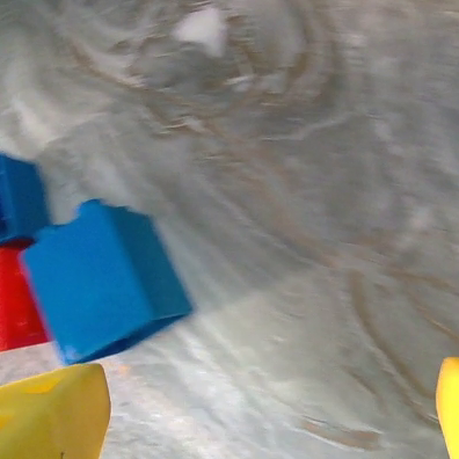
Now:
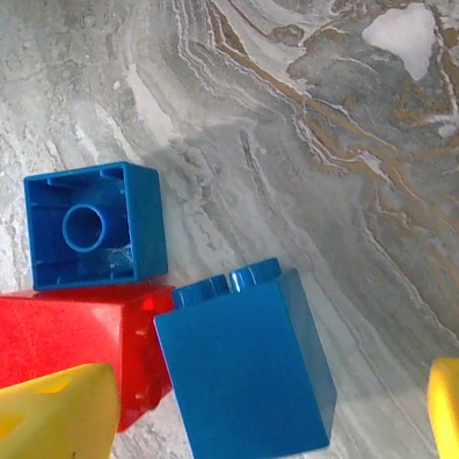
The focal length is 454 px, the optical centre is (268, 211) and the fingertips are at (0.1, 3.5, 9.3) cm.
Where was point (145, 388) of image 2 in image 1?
[25, 316]
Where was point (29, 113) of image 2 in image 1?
out of view
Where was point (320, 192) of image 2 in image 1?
[161, 154]
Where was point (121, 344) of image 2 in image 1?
[2, 284]
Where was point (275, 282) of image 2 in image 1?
[102, 204]
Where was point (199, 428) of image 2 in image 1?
[61, 325]
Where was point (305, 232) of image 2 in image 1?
[154, 187]
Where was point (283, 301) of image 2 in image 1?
[112, 220]
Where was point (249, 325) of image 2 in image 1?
[87, 241]
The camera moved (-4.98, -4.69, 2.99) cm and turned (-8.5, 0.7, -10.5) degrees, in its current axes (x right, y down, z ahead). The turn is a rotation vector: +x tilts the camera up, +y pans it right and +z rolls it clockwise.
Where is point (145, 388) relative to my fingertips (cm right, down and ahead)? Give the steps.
Match in image 1: (25, 316)
Lens distortion: small
With the camera's turn undone = (25, 316) rotated by (8.5, -0.7, 10.5) degrees = (13, 202)
Shift in y = 202 - 388 = -186 px
Pixels from centre = 202 - 211 = -9 px
Depth = (focal length × move down - pixels from centre × move ahead) / shift = (454 × (-4.69) - (-9) × 2.99) / (-186) = (-2129.26 - (-26.91)) / (-186) = -2102.35 / (-186) = 11.3 cm
Right of the camera = (x - centre x) × depth / focal length = (145 - 268) × 11.3 / 454 = -3.1 cm
Down from the camera = (y - centre y) × depth / focal length = (388 - 211) × 11.3 / 454 = 4.4 cm
Offset = (right, down, depth) - fingertips = (-3.1, 4.4, 11.3) - (0.1, 3.5, 9.3) = (-3.2, 0.9, 2.0) cm
Between the fingers? maybe
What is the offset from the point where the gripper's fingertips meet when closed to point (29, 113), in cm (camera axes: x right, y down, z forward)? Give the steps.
Match in image 1: out of view, so can't triangulate
Depth by eye ≈ 15.1 cm
Right of the camera = (x - centre x) × depth / focal length = (29 - 268) × 15.1 / 454 = -7.9 cm
Down from the camera = (y - centre y) × depth / focal length = (113 - 211) × 15.1 / 454 = -3.3 cm
Offset = (right, down, depth) - fingertips = (-7.9, -3.3, 15.1) - (0.1, 3.5, 9.3) = (-8.0, -6.8, 5.8) cm
Between the fingers? no
